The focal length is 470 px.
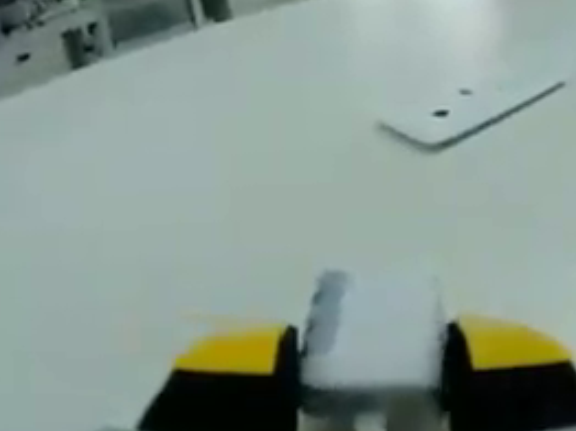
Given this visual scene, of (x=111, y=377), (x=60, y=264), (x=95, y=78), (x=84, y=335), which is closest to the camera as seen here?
(x=111, y=377)

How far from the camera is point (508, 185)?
19.9 cm

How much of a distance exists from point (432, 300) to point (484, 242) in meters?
0.076

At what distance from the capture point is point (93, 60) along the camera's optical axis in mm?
1815

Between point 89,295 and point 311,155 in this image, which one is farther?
point 311,155

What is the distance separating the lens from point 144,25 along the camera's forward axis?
1.705 m

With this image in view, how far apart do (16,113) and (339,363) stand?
609 mm

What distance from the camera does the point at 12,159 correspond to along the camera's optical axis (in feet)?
1.274

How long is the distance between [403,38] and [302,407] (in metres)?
0.412

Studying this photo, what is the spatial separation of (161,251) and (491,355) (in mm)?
170

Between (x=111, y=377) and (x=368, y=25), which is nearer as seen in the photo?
(x=111, y=377)

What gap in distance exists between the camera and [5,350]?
0.179m

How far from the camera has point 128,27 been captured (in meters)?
1.687

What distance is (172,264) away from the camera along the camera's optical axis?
212 millimetres

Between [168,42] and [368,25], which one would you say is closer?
[368,25]

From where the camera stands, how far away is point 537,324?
0.441 feet

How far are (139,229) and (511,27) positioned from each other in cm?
39.4

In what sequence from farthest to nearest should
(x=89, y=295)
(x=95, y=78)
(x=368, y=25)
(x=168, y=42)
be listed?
(x=168, y=42), (x=95, y=78), (x=368, y=25), (x=89, y=295)

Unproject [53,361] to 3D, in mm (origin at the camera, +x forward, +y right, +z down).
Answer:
(170, -98, 65)

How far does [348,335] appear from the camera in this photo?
0.355 ft

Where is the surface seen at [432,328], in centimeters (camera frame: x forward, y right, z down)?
(10.3, 3.2, 2.8)

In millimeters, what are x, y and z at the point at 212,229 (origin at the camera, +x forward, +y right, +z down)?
(230, -38, 8)
